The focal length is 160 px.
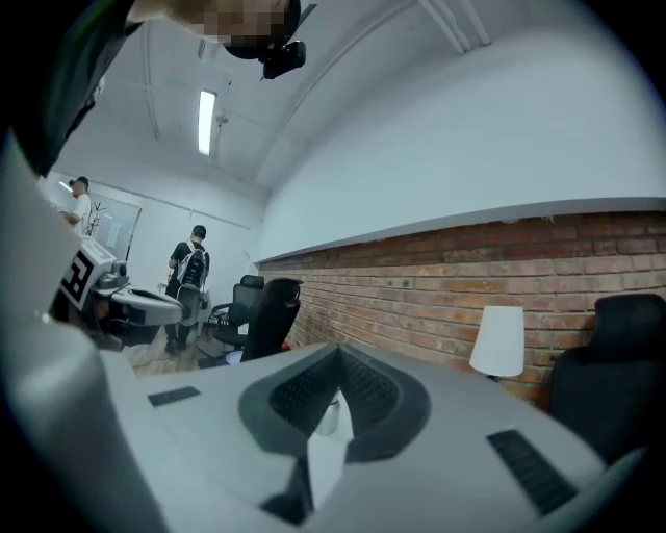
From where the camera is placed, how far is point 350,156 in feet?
3.537

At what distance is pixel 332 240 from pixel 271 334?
27.63 inches

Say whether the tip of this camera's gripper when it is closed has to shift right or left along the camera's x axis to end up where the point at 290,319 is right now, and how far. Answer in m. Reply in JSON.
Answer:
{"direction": "left", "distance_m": 0.347}

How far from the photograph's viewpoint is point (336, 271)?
110.1 cm

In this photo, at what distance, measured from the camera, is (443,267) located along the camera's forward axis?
1.932ft

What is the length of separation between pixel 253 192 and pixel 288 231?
2239 mm

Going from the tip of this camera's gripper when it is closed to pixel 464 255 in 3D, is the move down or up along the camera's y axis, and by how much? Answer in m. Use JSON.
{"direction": "up", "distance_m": 0.077}

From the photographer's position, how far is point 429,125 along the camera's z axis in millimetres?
593

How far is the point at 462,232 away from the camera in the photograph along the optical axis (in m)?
0.552

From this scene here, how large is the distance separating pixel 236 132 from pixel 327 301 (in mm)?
2722

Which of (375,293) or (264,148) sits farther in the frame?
(264,148)

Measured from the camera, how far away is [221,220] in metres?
2.589

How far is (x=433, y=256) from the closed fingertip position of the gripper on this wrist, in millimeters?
675

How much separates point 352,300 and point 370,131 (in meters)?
1.195

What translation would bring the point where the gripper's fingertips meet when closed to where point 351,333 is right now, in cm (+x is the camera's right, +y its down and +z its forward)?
(7.2, 36.3, 75.7)

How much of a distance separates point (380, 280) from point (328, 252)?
545mm

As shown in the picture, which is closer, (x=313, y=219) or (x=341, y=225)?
(x=341, y=225)

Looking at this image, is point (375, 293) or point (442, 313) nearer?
point (442, 313)

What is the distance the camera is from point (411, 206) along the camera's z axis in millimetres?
610

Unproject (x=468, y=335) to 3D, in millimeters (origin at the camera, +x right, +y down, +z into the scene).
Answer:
(469, 270, 449)

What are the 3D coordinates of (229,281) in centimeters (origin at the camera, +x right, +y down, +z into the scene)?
(-214.2, 38.6, 268.7)

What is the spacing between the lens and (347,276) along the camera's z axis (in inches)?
39.85

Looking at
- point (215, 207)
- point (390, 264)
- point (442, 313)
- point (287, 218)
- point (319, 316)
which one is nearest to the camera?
point (442, 313)

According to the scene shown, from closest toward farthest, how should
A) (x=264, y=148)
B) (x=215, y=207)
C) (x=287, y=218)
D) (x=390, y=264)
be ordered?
1. (x=390, y=264)
2. (x=287, y=218)
3. (x=264, y=148)
4. (x=215, y=207)

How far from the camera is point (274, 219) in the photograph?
232.5 cm

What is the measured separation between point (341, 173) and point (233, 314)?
2.106 m

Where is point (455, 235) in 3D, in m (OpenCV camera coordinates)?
(0.485, -0.109, 0.575)
